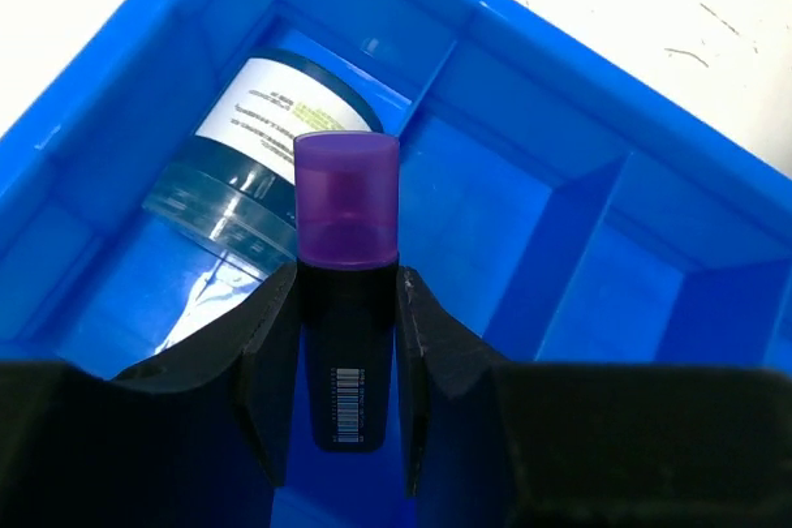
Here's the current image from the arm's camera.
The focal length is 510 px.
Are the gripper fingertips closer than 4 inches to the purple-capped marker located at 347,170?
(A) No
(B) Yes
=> (B)
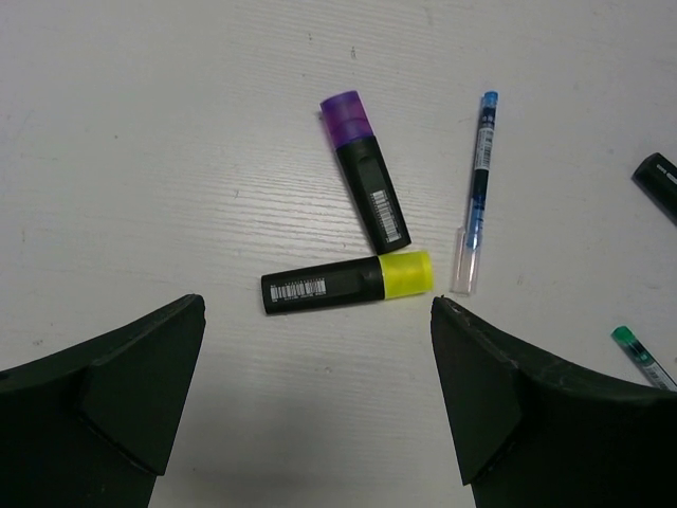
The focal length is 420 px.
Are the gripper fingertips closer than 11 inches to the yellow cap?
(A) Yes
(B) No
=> (A)
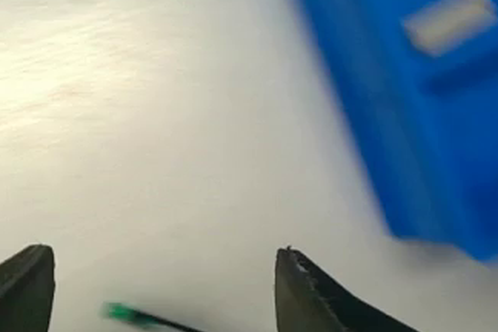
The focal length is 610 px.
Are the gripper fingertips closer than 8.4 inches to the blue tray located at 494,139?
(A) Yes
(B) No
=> (B)
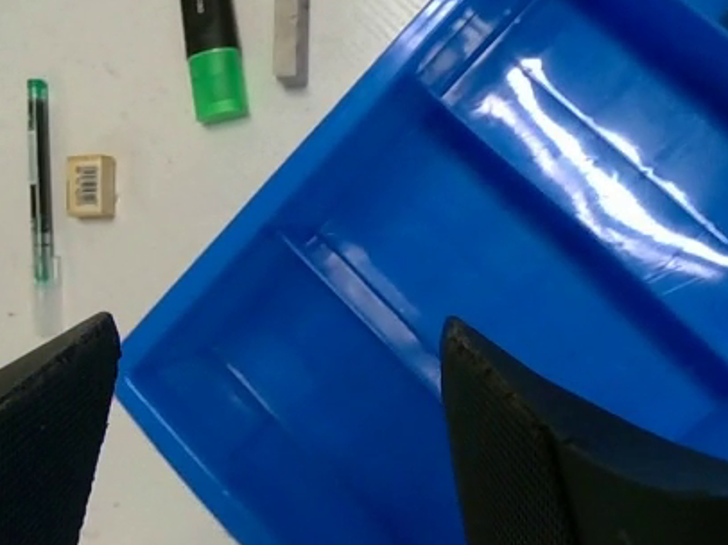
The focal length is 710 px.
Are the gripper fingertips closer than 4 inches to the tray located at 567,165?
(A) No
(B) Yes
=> (A)
